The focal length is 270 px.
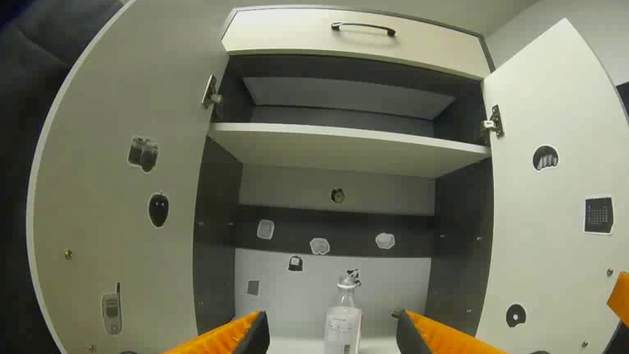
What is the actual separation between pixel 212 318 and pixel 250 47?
1.893 feet

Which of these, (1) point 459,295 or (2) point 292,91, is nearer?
(1) point 459,295

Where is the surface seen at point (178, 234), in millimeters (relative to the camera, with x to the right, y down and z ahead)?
(-182, 81, 308)

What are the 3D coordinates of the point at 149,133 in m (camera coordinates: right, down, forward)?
(-0.177, -0.056, 0.240)

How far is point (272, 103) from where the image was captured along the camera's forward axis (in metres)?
0.661

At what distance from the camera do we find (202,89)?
35.6 cm

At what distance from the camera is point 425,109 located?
596mm

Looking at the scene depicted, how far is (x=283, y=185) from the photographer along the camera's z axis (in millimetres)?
636

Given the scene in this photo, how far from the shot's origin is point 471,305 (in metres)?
0.360

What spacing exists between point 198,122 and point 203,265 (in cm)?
26.4

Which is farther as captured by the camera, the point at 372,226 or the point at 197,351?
the point at 372,226

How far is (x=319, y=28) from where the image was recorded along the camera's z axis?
42.5cm

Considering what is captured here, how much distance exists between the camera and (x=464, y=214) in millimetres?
460

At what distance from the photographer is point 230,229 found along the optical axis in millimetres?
572

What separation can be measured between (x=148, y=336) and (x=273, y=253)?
417 mm

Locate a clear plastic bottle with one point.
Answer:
[344,328]

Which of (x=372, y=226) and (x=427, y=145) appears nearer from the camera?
(x=427, y=145)

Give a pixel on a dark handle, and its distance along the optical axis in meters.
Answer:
[365, 26], 0.424 meters

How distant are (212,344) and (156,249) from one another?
0.208 meters
